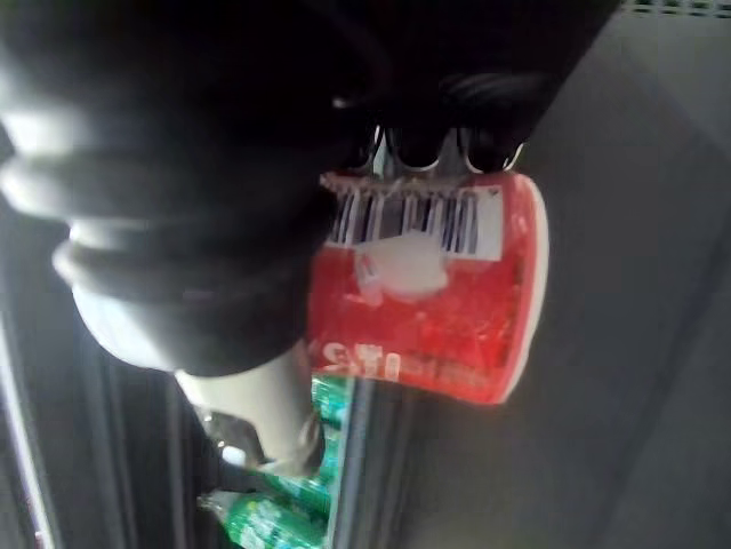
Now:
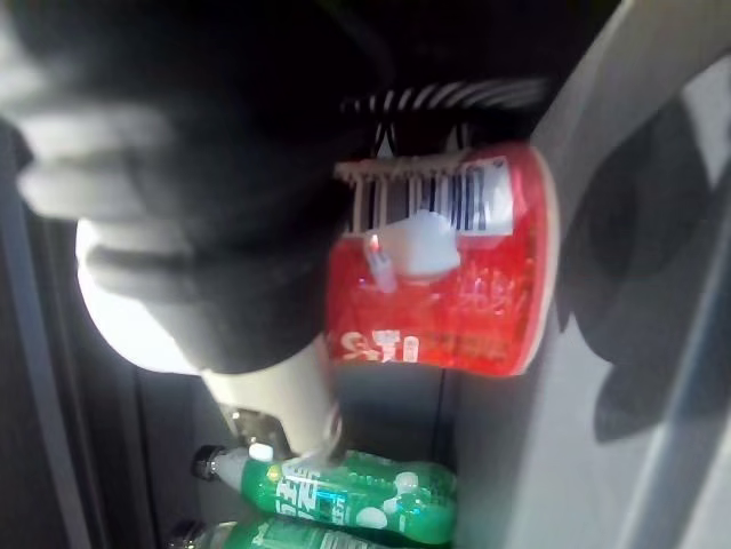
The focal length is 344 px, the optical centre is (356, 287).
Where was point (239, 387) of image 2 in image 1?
on the gripper
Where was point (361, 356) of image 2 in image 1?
moved
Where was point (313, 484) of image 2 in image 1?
hidden
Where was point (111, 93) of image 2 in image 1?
on the gripper
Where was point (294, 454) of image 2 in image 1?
on the gripper
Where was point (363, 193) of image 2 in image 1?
on the gripper
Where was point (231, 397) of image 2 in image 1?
on the gripper
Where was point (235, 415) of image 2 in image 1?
on the gripper
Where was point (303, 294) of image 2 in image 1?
on the gripper
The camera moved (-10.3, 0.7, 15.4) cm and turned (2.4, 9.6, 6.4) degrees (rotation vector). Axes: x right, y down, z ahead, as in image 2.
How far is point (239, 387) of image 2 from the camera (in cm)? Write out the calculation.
In image 1: it moves with the camera, so can't triangulate
Estimated depth ≈ 7.7 cm
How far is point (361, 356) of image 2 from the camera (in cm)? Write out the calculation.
In image 1: it moved, so can't triangulate
Estimated depth ≈ 10.2 cm
